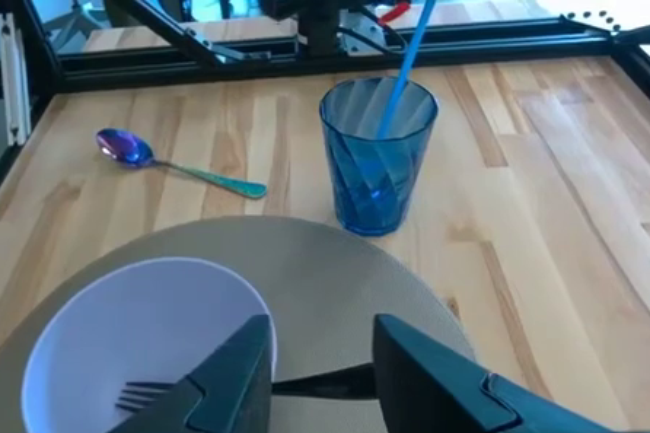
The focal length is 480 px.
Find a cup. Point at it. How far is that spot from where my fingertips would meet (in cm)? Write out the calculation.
Where the fingertips would meet: pixel (333, 338), depth ≈ 10.9 cm
Cup: pixel (375, 162), depth ≈ 35.2 cm
Forward = object depth − fingertip depth = 35.2 − 10.9 = 24.3 cm
Right of the fingertips ≈ 5.5 cm
Down from the fingertips ≈ -8.9 cm
Distance = √(forward² + right² + down²) = √(24.3² + 5.5² + (-8.9)²) = 26.5 cm
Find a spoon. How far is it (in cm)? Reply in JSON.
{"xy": [123, 146], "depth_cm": 50.7}
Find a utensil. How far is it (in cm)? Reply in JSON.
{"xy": [321, 388], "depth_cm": 23.0}
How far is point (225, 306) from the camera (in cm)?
32.1
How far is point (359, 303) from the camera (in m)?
0.378
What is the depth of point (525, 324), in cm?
35.6
